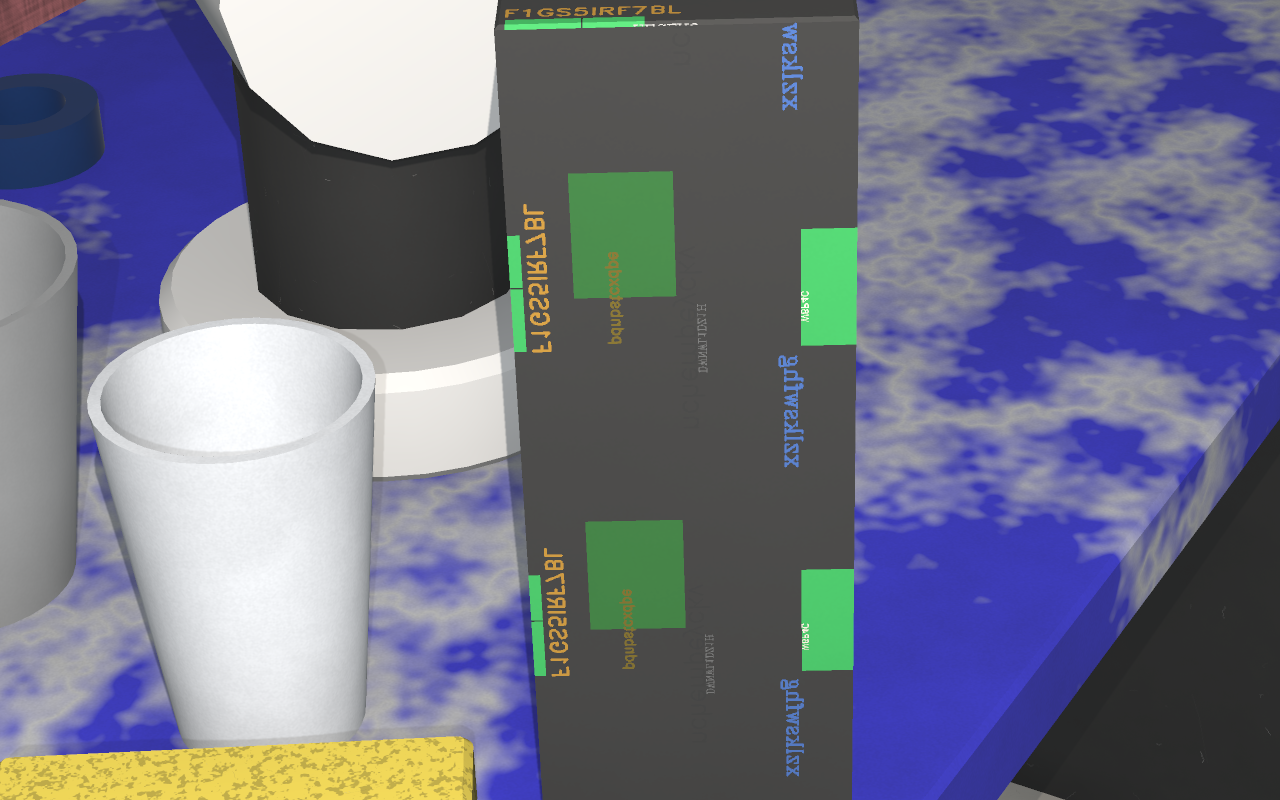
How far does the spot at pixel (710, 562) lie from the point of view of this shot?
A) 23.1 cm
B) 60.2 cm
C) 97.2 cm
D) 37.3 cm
B
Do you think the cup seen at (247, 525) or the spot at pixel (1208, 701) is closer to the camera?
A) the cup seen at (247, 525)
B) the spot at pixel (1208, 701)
A
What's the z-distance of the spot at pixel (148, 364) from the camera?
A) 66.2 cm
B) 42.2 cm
A
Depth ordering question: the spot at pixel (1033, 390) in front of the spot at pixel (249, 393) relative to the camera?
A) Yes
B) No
B
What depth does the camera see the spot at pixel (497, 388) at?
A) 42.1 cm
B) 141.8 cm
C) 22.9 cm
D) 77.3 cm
D
